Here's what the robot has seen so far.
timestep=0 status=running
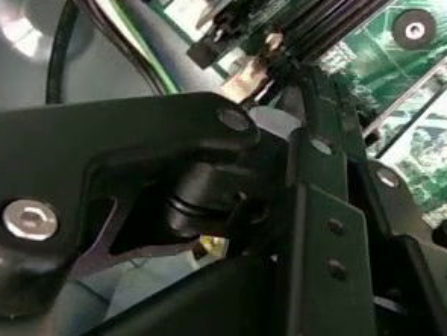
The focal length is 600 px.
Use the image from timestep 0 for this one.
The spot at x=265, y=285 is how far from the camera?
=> Around 0.084 m
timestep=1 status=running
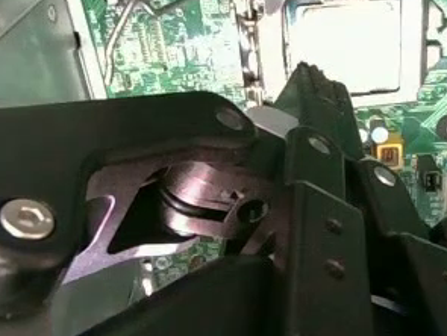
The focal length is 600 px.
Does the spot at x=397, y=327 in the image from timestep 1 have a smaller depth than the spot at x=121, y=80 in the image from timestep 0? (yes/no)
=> Yes
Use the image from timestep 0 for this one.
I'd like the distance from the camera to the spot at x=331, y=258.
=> Around 0.085 m
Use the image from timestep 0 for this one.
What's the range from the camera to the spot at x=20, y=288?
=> Around 0.071 m
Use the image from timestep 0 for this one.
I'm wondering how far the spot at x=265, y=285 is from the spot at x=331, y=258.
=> Around 0.010 m
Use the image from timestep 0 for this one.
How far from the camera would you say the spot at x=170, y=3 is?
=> Around 0.162 m
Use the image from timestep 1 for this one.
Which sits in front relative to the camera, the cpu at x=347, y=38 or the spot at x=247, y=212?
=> The spot at x=247, y=212
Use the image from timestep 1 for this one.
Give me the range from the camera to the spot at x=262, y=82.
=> Around 0.207 m
